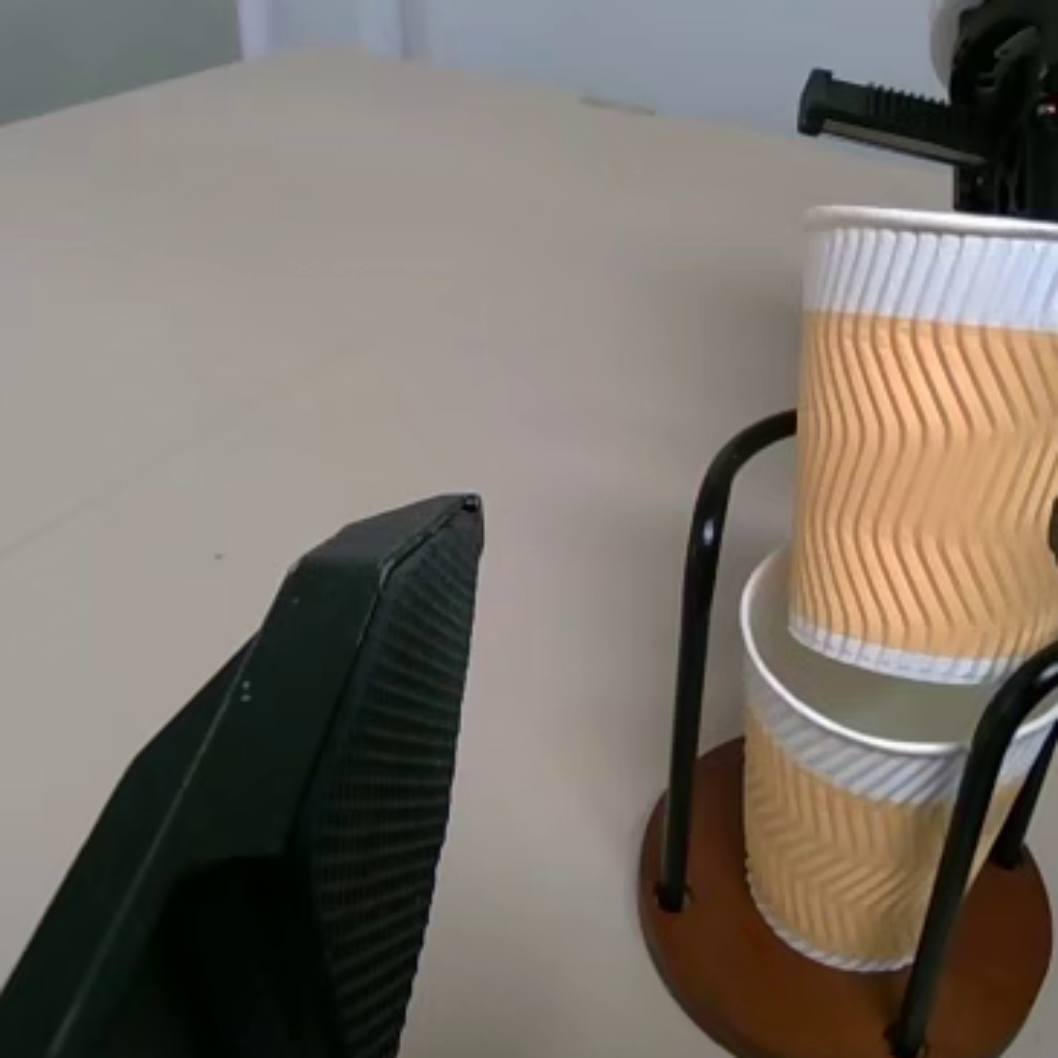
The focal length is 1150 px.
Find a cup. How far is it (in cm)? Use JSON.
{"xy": [966, 331], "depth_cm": 19.9}
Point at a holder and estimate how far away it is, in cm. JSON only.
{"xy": [914, 1033], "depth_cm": 24.9}
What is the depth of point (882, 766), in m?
0.23
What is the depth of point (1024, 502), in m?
0.21
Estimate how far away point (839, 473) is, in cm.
22.1
